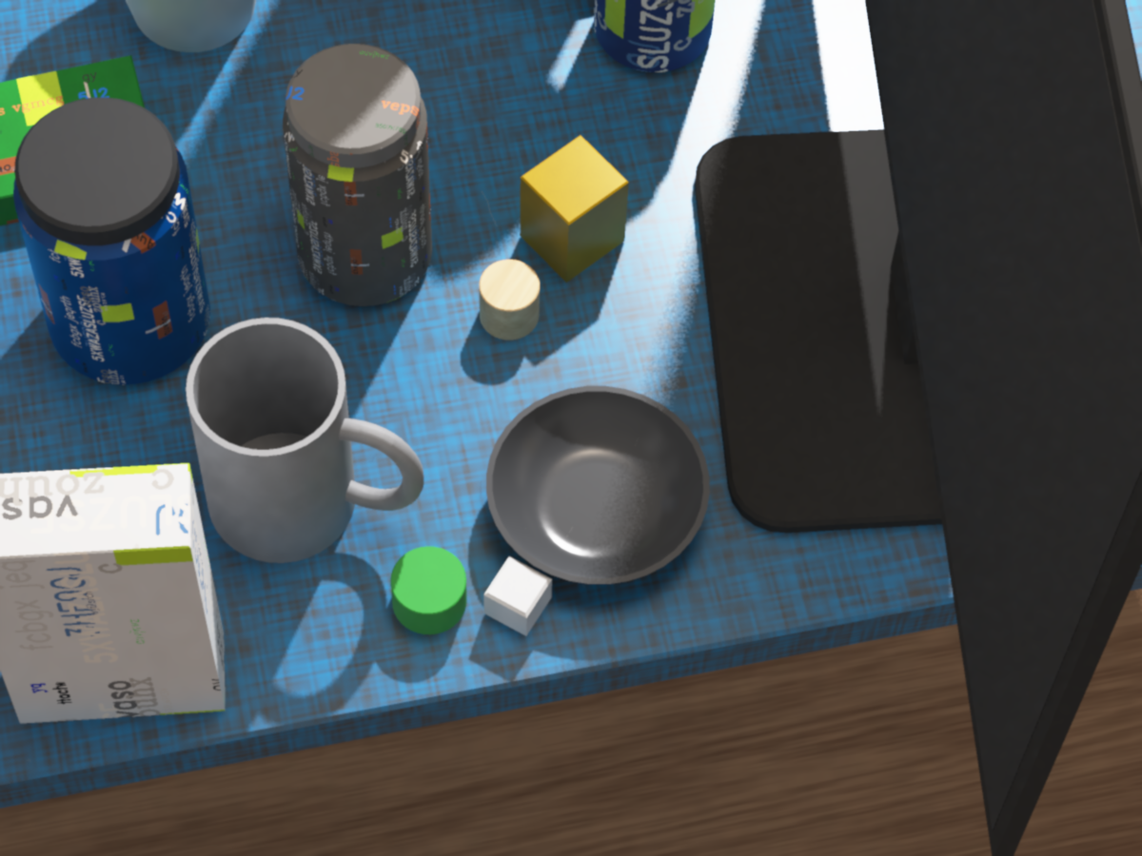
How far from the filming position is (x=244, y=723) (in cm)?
131.8

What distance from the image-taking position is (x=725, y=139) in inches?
57.65

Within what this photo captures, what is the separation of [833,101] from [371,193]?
0.280m

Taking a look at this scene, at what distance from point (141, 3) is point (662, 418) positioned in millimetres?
340

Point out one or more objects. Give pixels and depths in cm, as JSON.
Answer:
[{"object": "cylinder", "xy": [428, 590], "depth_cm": 132.6}, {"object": "box", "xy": [107, 595], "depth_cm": 120.6}]

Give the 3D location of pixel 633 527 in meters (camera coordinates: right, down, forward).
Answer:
(0.029, 0.046, 1.365)

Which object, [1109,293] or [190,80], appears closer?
[1109,293]

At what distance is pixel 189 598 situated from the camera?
47.82 inches

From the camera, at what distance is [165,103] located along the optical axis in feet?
4.850

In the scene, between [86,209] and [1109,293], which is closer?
[1109,293]

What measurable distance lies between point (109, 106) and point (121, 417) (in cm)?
16.1

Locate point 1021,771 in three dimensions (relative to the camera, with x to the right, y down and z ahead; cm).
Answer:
(17.4, 13.3, 112.8)

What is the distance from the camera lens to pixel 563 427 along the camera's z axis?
1.380 m

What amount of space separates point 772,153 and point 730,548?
217 millimetres

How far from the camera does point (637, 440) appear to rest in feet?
4.530

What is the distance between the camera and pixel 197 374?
50.67 inches

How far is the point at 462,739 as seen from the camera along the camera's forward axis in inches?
77.25

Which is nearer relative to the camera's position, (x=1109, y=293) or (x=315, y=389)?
(x=1109, y=293)
